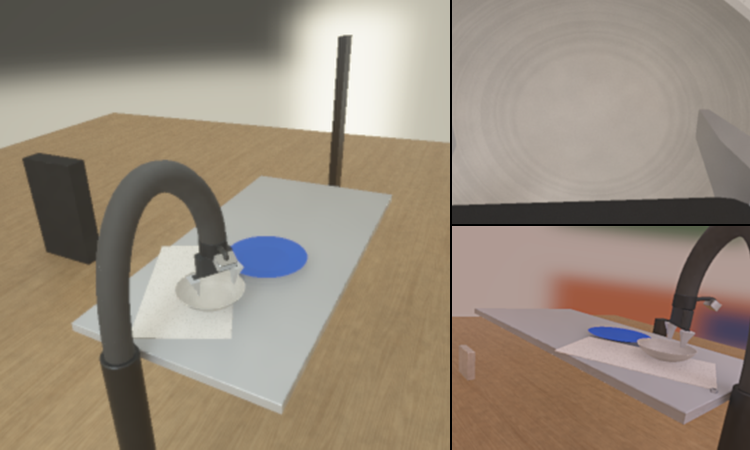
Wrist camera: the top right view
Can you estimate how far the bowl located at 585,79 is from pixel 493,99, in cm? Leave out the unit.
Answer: 5.0
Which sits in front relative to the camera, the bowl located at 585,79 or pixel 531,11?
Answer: pixel 531,11
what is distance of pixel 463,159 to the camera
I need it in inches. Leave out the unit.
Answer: 7.9
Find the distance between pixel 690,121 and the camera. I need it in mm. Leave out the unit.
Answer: 202
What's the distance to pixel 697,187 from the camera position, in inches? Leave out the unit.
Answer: 8.4
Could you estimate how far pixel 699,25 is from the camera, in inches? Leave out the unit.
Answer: 6.2
